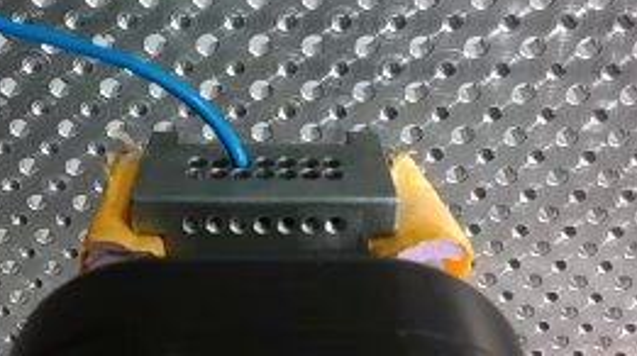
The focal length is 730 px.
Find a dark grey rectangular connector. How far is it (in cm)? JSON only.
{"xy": [303, 203], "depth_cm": 12.1}
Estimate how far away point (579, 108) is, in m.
0.285
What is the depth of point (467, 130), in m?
0.295
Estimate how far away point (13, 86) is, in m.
0.297
